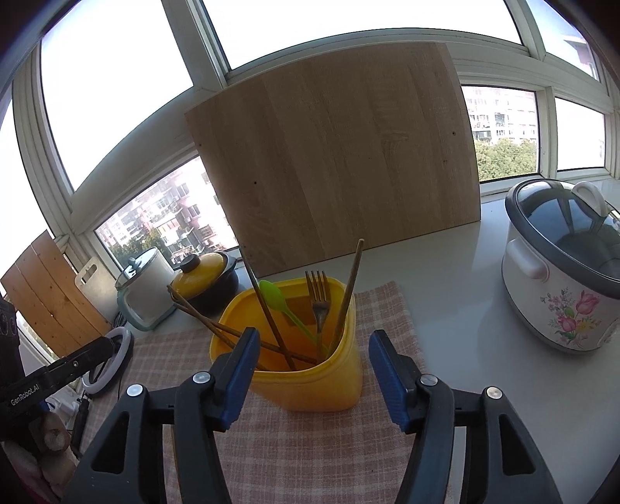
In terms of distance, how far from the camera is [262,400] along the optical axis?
30.5 centimetres

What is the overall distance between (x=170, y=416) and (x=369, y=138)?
0.461 meters

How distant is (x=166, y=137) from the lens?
1.320 feet

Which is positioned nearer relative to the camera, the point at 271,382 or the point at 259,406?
the point at 271,382

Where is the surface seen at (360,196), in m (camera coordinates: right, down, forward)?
(0.094, -0.142, 0.444)

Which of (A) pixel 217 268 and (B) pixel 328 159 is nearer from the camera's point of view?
(B) pixel 328 159

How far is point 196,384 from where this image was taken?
0.232ft

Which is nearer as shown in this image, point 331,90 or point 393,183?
point 331,90

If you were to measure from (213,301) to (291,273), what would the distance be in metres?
0.181

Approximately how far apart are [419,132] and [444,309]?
32.4cm

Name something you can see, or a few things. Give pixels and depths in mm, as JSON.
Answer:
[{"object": "yellow holder", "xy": [341, 384], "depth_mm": 200}]

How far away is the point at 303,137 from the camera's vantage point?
0.389 m

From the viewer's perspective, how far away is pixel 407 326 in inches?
12.64

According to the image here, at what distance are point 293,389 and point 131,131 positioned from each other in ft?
2.136

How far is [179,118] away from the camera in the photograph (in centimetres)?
38.1

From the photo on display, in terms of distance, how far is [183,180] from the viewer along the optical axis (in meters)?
0.543

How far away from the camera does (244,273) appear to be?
0.587 m

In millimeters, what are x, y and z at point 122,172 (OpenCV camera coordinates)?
(-498, -256, 440)
